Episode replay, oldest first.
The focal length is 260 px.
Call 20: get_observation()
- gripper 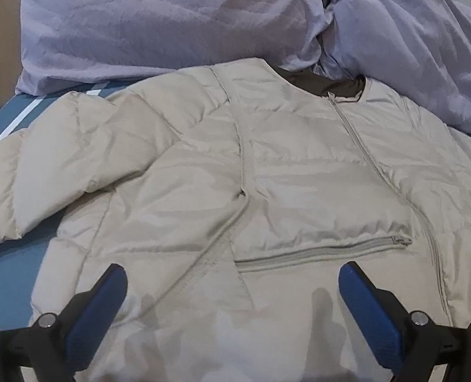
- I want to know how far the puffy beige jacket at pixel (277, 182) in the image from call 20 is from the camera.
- 20.3 centimetres
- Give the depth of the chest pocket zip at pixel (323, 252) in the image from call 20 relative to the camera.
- 14.6 centimetres
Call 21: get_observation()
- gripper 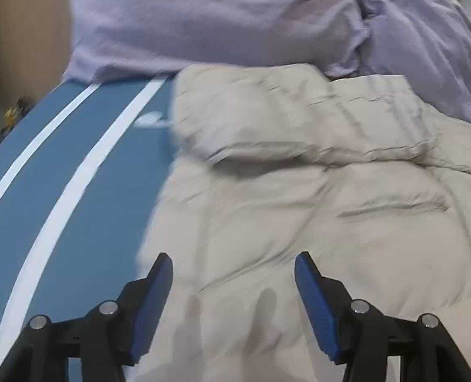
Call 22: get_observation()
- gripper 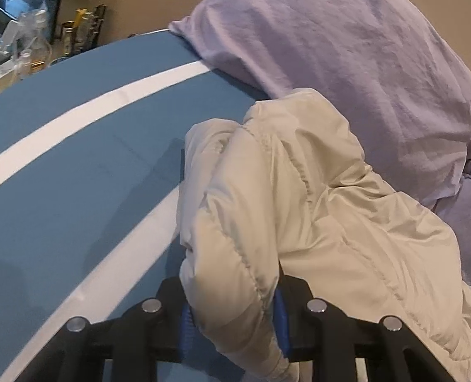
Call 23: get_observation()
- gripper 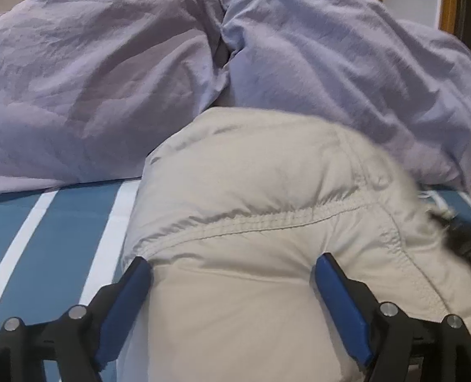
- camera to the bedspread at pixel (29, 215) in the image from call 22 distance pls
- 13.8 centimetres
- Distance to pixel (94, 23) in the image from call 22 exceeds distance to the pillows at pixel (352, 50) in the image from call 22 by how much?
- 24.7 centimetres
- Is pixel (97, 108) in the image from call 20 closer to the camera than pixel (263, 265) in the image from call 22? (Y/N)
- N
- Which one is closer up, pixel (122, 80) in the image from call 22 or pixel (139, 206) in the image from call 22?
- pixel (139, 206) in the image from call 22
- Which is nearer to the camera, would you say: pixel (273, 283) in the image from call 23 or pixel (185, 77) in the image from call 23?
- pixel (273, 283) in the image from call 23
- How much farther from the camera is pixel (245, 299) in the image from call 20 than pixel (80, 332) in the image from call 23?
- 6.8 centimetres
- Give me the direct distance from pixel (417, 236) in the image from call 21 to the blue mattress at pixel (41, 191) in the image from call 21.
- 37.2 centimetres
